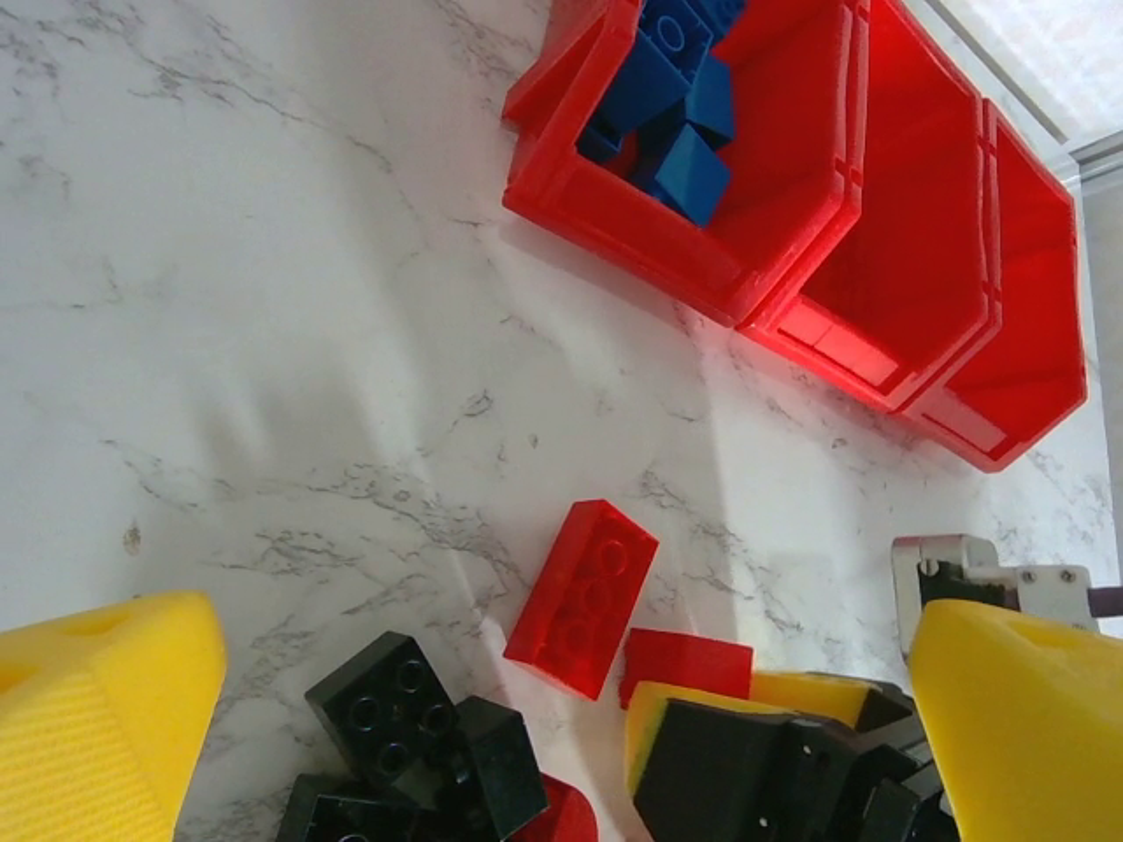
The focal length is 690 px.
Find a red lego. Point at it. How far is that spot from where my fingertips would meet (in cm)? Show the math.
Where the fingertips would meet: at (566, 632), depth ~ 9.5 cm
Red lego: at (567, 635), depth ~ 23.7 cm
Forward = object depth - fingertip depth = 23.7 - 9.5 = 14.2 cm
Right of the fingertips ~ 0.2 cm
Down from the fingertips ~ 4.5 cm
Total distance = sqrt(forward**2 + right**2 + down**2) = sqrt(14.2**2 + 0.2**2 + 4.5**2) = 14.9 cm
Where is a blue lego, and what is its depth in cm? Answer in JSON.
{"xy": [685, 176], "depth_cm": 28.9}
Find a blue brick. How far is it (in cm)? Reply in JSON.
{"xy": [708, 106], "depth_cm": 30.3}
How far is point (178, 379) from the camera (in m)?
0.198
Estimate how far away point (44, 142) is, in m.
0.188
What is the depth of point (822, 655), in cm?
34.5
